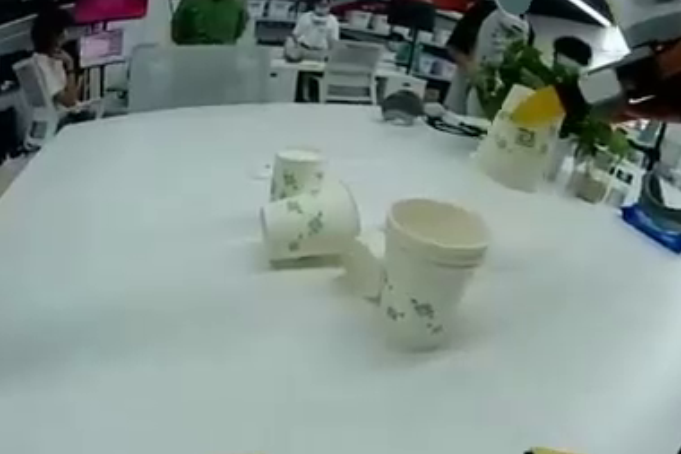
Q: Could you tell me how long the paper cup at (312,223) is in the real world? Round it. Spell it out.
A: Three inches
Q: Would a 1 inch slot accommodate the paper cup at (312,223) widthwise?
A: No
